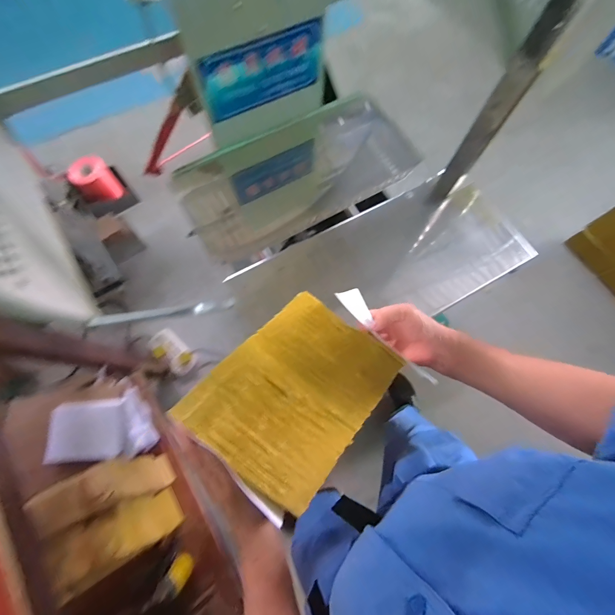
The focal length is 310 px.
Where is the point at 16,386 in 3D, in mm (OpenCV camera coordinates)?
(-974, 263, 1038)

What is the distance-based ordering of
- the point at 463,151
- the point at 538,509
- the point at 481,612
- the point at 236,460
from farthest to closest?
the point at 463,151, the point at 236,460, the point at 538,509, the point at 481,612

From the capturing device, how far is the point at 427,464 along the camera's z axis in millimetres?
540

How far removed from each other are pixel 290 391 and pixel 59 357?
0.646 meters

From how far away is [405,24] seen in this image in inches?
65.32

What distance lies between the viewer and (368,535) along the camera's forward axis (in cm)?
26.4

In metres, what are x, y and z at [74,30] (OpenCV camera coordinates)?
(-0.489, -0.581, 0.651)

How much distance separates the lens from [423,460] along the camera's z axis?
1.821 feet

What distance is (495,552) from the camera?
0.193 meters

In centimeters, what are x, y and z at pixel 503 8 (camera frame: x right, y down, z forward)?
(39.0, -59.4, 61.6)

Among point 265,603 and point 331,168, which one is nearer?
point 265,603

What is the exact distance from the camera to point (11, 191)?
48.8cm

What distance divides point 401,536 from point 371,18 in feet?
7.668

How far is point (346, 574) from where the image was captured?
247 mm

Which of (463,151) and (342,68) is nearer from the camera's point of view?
(463,151)

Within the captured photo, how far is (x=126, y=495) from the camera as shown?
0.678m

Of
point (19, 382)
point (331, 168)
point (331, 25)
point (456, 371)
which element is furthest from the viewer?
point (331, 25)

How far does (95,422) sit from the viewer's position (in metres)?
0.653

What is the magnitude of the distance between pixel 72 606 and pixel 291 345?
75.4 cm

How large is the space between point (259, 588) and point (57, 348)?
0.643 meters

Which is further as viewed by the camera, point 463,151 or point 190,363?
point 190,363

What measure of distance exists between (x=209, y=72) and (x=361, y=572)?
71.0cm

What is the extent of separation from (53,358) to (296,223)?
0.672 m
